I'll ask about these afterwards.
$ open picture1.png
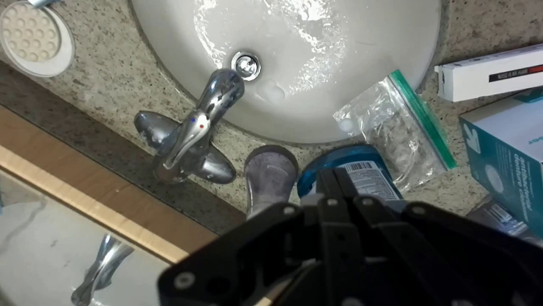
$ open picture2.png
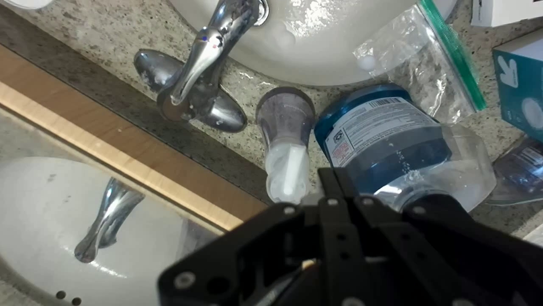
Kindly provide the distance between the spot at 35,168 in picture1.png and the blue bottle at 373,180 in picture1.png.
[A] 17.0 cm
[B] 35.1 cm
[B] 35.1 cm
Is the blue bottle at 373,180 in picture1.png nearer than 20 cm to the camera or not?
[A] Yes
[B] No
[B] No
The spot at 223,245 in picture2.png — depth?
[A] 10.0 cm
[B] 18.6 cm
[A] 10.0 cm
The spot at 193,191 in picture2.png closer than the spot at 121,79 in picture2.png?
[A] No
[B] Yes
[B] Yes
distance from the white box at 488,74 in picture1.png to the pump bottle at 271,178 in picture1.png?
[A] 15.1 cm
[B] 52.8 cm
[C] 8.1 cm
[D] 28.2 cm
[D] 28.2 cm
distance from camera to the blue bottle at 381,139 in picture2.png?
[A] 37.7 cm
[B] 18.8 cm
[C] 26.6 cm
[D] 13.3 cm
[C] 26.6 cm
